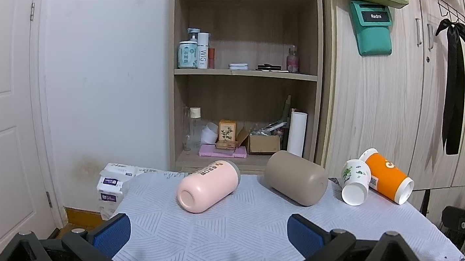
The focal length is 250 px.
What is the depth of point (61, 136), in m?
1.24
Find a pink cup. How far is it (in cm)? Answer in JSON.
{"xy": [208, 186], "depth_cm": 37.4}
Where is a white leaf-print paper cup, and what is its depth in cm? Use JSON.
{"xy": [355, 182], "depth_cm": 39.0}
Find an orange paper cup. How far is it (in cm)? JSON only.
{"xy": [388, 176], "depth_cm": 41.0}
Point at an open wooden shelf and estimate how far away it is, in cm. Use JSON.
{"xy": [246, 72], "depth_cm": 72.4}
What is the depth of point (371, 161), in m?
0.46
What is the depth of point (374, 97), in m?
0.63
